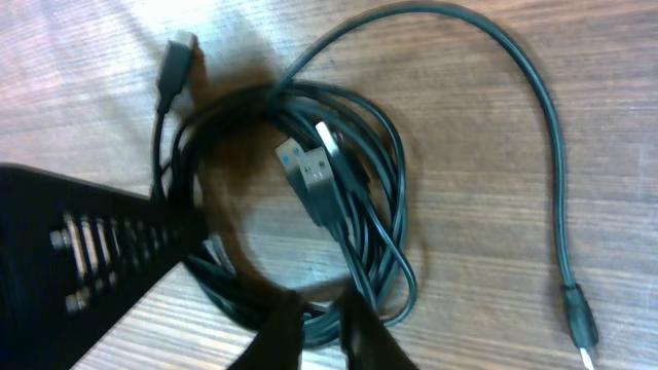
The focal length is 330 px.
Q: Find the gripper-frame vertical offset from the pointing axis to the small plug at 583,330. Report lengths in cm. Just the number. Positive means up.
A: -2.6
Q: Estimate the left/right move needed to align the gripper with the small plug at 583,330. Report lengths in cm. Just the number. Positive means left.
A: -9.2
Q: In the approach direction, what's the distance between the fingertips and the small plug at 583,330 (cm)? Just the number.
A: 1.5
